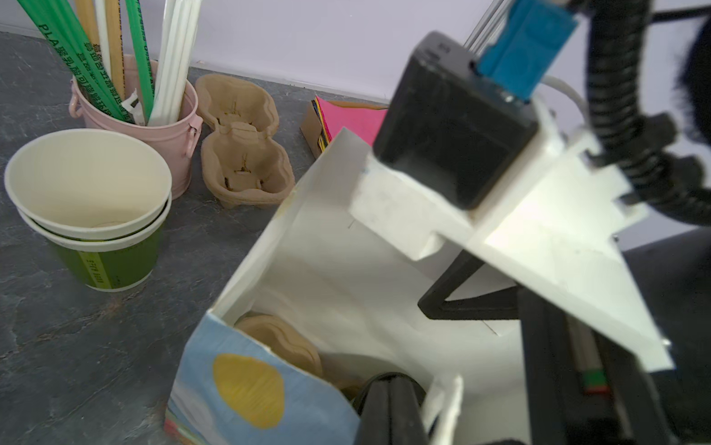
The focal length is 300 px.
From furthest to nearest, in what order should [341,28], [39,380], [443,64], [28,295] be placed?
[341,28] → [28,295] → [39,380] → [443,64]

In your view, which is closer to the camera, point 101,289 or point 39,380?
point 39,380

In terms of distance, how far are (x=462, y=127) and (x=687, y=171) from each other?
0.193 feet

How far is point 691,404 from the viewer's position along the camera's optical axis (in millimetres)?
72

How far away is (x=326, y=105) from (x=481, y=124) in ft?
1.648

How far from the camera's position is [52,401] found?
26.4 centimetres

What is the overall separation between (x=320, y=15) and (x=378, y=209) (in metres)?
0.613

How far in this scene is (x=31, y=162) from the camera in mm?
236

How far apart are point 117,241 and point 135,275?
0.270 ft

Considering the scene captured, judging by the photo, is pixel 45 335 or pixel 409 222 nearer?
pixel 409 222

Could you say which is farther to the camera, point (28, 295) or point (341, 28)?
point (341, 28)

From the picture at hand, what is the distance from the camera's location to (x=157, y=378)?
0.296 m

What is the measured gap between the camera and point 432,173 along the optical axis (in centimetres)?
7.2

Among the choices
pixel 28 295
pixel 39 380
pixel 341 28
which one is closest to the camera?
pixel 39 380

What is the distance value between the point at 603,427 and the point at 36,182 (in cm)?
33.7

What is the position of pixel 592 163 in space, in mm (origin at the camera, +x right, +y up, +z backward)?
(60, 14, -72)

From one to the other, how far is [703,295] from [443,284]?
0.108 metres

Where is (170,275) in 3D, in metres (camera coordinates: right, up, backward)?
(-0.196, -0.053, -0.347)

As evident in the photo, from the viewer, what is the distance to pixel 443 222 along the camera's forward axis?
0.075 metres

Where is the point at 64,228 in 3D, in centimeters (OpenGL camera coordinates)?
(-18.7, -0.4, -21.7)

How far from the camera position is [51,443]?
25.1cm

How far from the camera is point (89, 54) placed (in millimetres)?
297

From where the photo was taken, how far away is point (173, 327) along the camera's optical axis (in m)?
0.322
